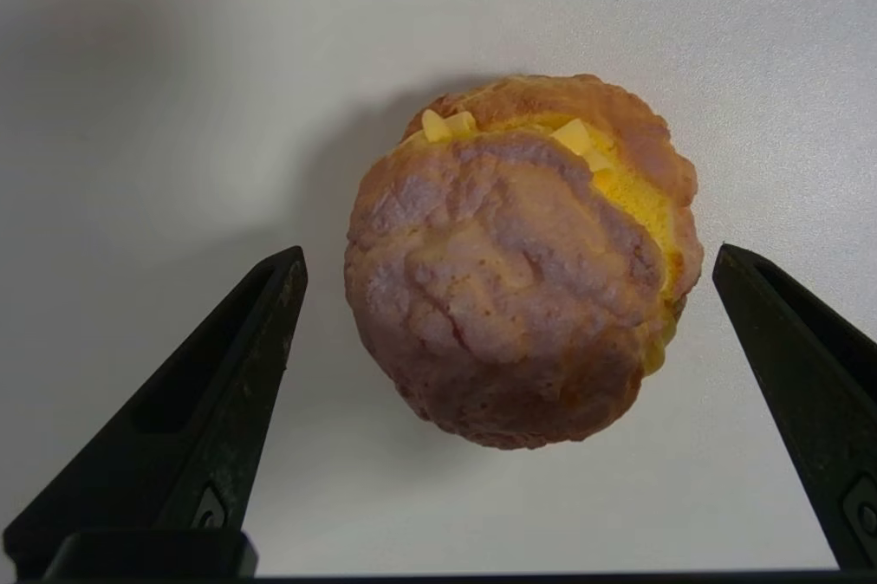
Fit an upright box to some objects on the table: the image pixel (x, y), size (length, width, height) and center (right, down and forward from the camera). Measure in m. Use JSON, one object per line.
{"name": "brown cream puff", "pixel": [528, 252], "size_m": [0.067, 0.063, 0.062], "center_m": [0.019, -0.012, 0.117]}

